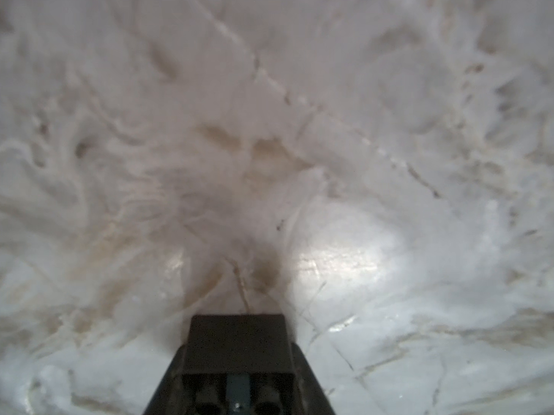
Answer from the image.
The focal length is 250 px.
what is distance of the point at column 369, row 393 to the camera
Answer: 112 mm
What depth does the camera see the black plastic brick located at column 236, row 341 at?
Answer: 77 mm
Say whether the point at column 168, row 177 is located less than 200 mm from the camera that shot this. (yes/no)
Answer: Yes
